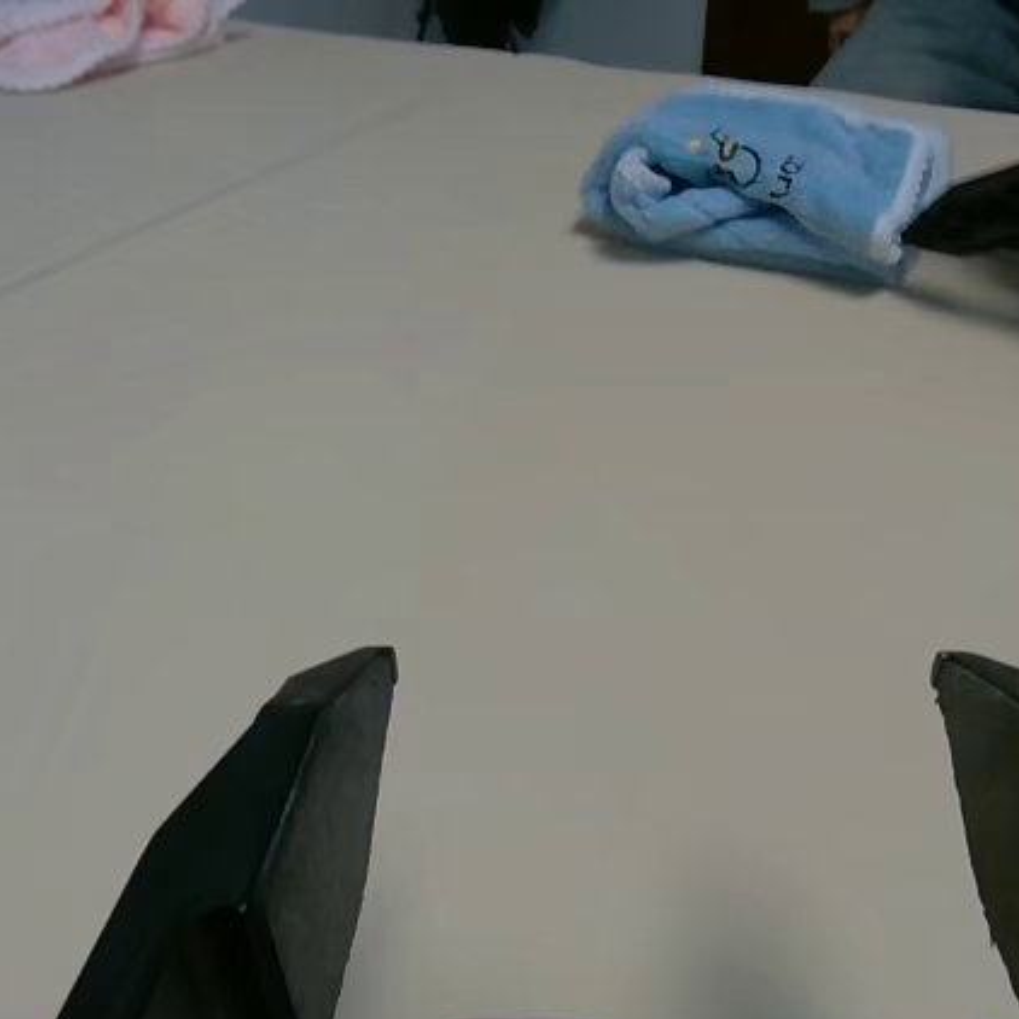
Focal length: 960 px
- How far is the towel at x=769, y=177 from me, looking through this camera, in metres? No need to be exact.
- Around 0.42 metres.
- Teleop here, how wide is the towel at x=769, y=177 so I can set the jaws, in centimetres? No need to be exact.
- Around 8 centimetres.
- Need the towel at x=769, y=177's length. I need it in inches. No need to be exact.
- Around 6 inches.
